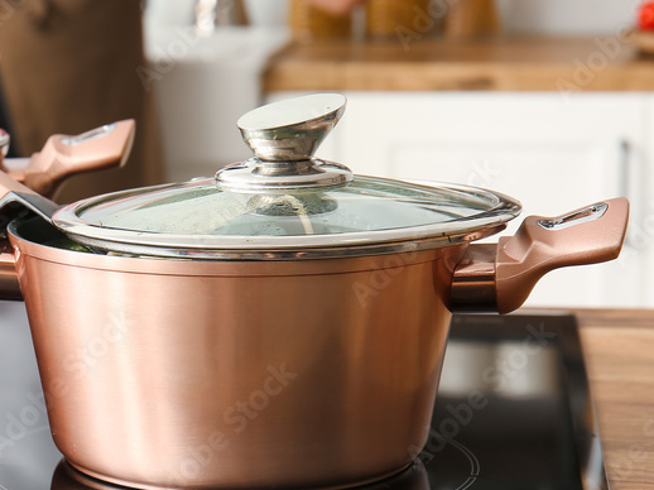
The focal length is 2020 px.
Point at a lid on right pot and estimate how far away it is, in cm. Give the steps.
Position in the image: (285, 203)
Endpoints: (58, 211), (513, 200)
Span in the image = √((513 - 58)² + (211 - 200)²) = 455 px
Physical span ≈ 21.2 cm
Distance from the camera = focal length × physical span / span in the image = 2020 × 21.2 / 455 = 94.1 cm
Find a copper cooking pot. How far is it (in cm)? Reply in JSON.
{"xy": [232, 298], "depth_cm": 91.2}
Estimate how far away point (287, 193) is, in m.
0.945
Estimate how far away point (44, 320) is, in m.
0.953
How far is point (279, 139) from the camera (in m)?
0.951
